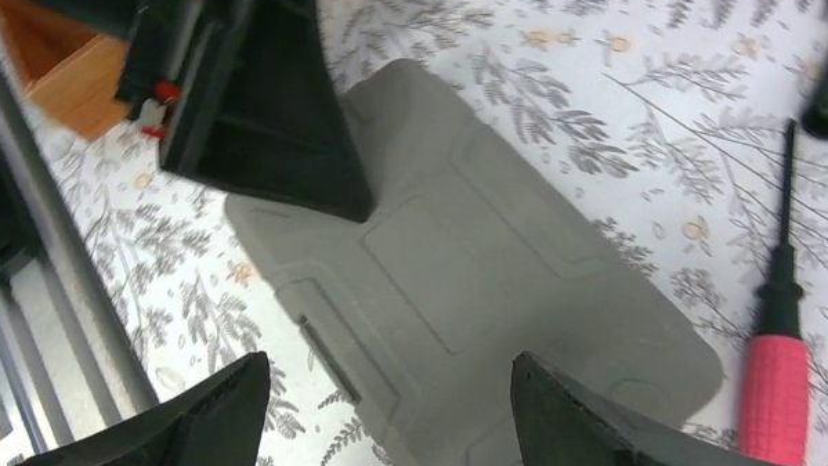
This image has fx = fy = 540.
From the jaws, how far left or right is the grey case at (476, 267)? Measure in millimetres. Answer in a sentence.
Compared with the fingertips, the grey case at (476, 267) sits off to the side by 34 millimetres to the right.
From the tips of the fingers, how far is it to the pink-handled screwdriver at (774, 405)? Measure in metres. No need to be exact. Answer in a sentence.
Right now, the pink-handled screwdriver at (774, 405) is 0.15 metres from the gripper tips.
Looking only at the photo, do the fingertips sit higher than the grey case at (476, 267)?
No.
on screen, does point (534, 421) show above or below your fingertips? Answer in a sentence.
Point (534, 421) appears below the fingertips in the shot.
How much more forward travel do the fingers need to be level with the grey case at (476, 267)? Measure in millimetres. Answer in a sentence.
For the fingertips to be even with the grey case at (476, 267), the arm must advance 64 millimetres.
